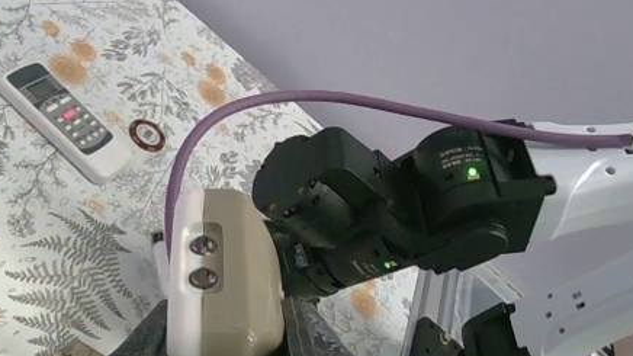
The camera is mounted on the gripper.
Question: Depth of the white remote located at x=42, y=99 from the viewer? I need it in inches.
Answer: 22.5 in

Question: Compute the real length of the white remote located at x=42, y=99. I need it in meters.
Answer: 0.132 m

